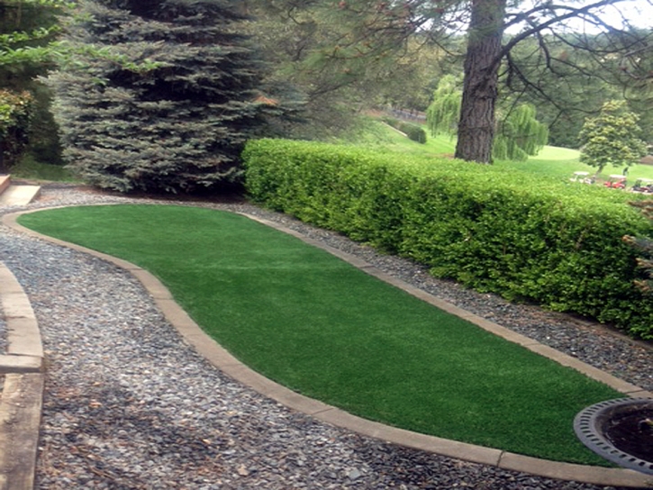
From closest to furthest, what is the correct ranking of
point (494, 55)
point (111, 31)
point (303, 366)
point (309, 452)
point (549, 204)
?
point (309, 452), point (303, 366), point (549, 204), point (494, 55), point (111, 31)

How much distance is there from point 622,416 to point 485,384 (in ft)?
2.74

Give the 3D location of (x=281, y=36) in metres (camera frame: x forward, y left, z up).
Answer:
(18.25, 1.17, 5.44)

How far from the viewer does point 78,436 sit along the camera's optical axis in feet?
10.8

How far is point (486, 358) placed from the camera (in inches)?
198

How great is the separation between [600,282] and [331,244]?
4.01m

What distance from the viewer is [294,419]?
12.6 ft

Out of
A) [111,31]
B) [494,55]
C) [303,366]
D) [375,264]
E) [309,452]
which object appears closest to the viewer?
[309,452]

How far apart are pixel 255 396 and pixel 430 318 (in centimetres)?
227

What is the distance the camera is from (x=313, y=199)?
33.4ft

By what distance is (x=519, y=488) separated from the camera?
3205 mm

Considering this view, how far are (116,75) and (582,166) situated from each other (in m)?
24.0

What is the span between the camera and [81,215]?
9672mm

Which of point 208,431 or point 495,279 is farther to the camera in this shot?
point 495,279

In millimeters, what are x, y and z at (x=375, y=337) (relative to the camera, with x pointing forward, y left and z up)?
(5359, -372, -707)

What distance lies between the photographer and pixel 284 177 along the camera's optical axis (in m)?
11.1

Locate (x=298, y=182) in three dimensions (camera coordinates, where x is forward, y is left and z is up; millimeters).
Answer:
(10633, 424, 951)

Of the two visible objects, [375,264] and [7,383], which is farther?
[375,264]

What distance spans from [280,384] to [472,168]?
5060 mm

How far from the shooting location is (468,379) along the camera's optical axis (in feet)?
15.0

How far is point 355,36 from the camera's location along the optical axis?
10.4m

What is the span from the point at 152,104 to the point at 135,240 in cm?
483

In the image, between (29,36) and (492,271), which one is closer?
(29,36)
